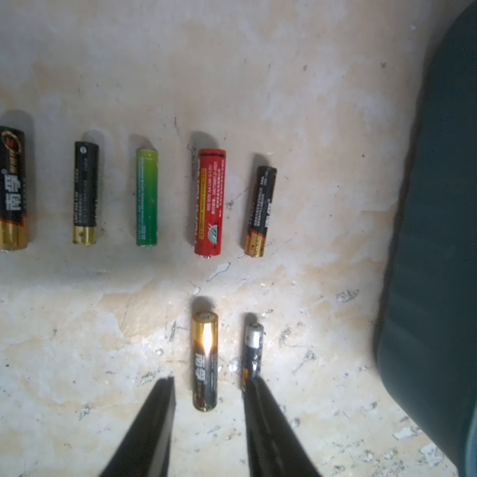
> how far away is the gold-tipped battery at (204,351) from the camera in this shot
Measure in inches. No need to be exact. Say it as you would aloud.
five inches
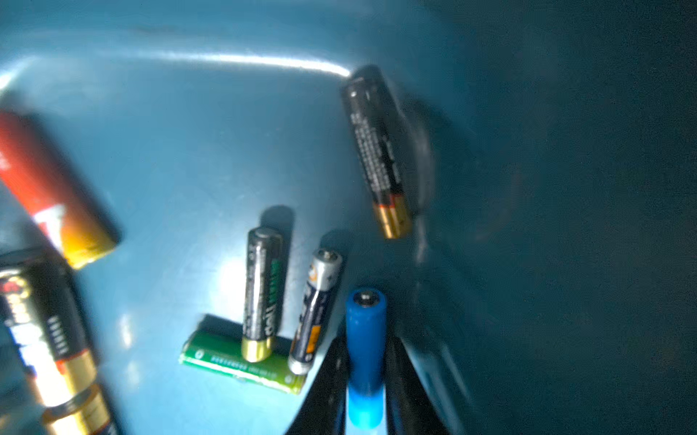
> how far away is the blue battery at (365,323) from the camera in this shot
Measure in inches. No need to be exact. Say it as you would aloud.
three inches
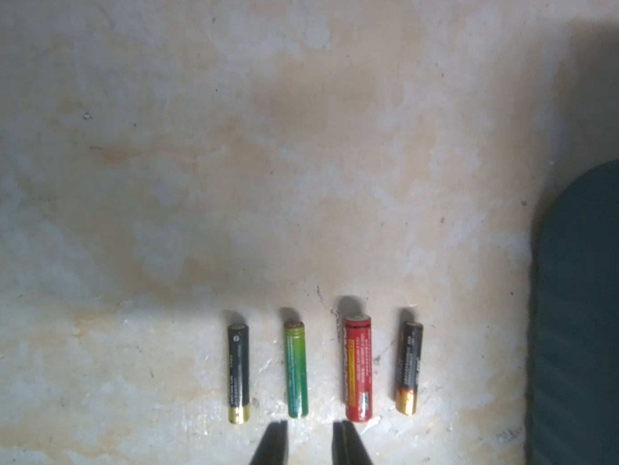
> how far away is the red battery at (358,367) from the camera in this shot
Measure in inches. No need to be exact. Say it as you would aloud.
six inches
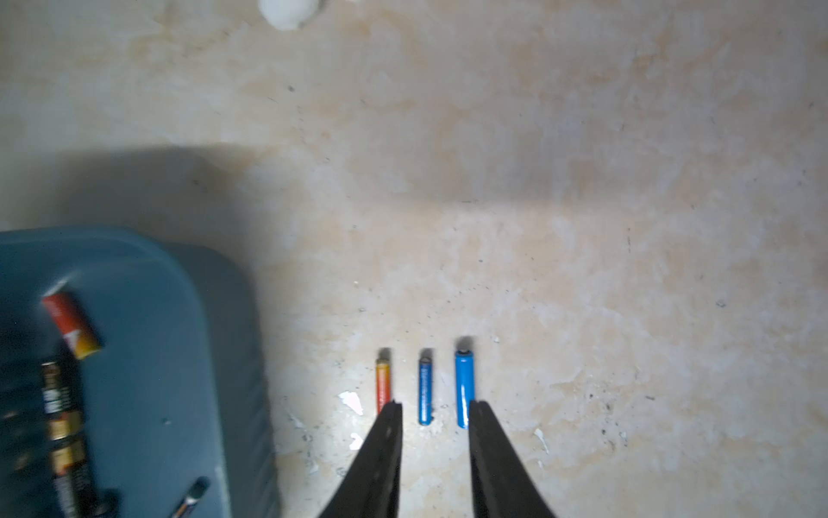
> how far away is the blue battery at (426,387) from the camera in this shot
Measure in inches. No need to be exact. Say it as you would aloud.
eight inches
